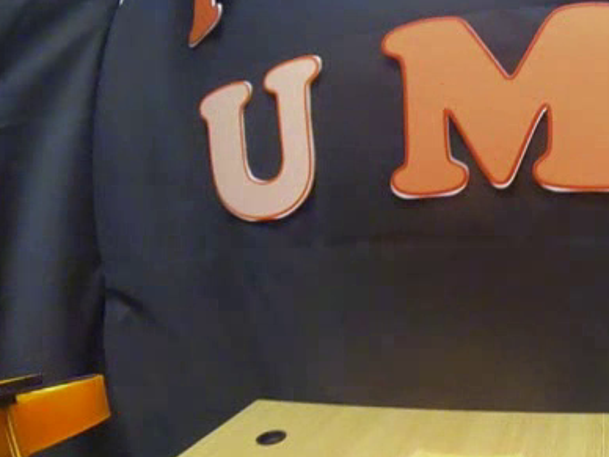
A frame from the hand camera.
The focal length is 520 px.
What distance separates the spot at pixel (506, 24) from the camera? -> Roughly 0.590 m.
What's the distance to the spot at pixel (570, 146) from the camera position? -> Roughly 0.564 m.
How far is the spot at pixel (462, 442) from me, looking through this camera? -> Roughly 0.609 m.
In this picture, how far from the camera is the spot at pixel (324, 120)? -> Roughly 0.766 m.
